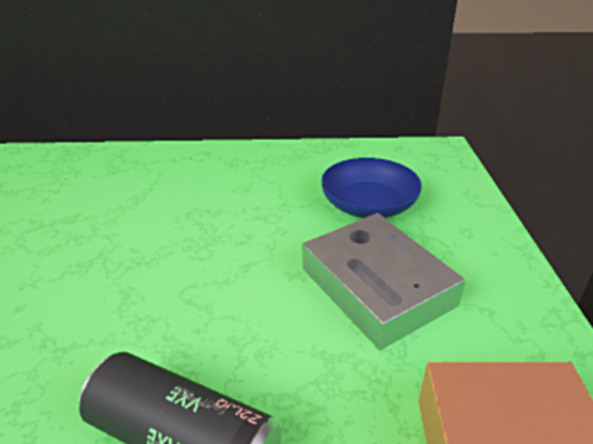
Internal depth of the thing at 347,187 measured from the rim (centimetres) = 2.6
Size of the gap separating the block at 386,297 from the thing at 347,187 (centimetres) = 1.1
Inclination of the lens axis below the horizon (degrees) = 36
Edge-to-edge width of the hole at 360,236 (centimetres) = 2.3
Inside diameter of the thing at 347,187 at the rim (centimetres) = 11.8
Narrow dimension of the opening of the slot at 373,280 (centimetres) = 1.5
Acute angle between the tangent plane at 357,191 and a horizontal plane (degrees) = 0
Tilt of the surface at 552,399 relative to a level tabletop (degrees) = 0
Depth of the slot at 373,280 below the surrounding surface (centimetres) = 1.1
